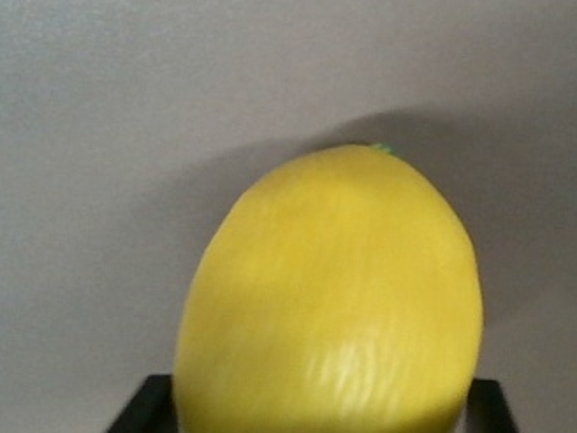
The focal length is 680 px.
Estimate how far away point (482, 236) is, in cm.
18.7
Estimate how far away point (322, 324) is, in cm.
12.7
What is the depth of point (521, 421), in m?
0.207
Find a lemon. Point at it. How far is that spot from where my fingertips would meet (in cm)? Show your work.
Where the fingertips would meet: pixel (321, 427), depth ≈ 16.4 cm
Lemon: pixel (326, 354), depth ≈ 12.5 cm
Ahead = object depth - fingertip depth = 12.5 - 16.4 = -3.9 cm
Right of the fingertips ≈ 0.3 cm
Down from the fingertips ≈ -2.8 cm
Straight-line distance = sqrt(ahead^2 + right^2 + down^2) = sqrt((-3.9)^2 + 0.3^2 + (-2.8)^2) = 4.8 cm
